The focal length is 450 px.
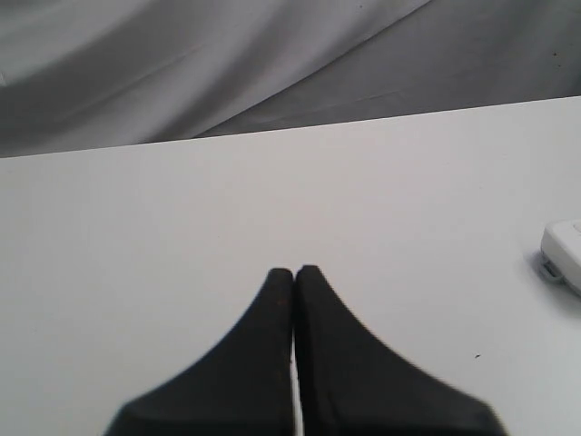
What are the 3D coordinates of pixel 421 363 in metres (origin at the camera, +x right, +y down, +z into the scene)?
(0.089, 0.111, 0.301)

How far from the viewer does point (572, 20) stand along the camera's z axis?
109.0 centimetres

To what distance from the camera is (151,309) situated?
1.235 ft

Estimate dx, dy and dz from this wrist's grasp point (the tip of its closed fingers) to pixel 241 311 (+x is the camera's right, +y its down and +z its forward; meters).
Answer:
(-0.040, 0.060, 0.241)

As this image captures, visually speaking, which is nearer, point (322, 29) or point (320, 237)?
point (320, 237)

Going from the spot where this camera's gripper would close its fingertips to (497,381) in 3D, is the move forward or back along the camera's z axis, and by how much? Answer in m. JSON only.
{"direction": "forward", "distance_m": 0.165}

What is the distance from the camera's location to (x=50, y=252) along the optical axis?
462 millimetres

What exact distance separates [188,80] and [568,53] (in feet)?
3.114

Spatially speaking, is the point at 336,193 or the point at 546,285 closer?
the point at 546,285

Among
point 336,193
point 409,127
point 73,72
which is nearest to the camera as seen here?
point 336,193

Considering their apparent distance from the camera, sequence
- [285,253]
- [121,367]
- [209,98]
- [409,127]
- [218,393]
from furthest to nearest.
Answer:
[209,98] → [409,127] → [285,253] → [121,367] → [218,393]

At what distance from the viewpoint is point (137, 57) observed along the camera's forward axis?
1.017 m

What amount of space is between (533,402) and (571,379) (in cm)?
3.2

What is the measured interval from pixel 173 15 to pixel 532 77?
89.9 cm

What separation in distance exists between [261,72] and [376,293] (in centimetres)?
85.7

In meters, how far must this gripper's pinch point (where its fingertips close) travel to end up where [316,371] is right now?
0.050

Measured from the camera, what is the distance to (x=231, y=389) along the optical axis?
0.063 metres

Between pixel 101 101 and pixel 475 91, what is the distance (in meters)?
0.930

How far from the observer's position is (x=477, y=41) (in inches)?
43.31

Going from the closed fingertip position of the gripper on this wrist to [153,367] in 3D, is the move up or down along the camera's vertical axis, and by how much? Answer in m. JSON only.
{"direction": "down", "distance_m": 0.091}

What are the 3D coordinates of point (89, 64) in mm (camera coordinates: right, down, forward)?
(-442, -296, 1000)

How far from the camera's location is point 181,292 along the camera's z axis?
0.387 m

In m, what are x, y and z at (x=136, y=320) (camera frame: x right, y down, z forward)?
(-0.125, 0.100, 0.368)

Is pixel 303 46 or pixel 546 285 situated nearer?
pixel 546 285

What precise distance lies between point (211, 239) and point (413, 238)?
19.4cm

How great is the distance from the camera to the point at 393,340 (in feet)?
1.047

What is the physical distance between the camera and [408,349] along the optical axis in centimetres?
31.1
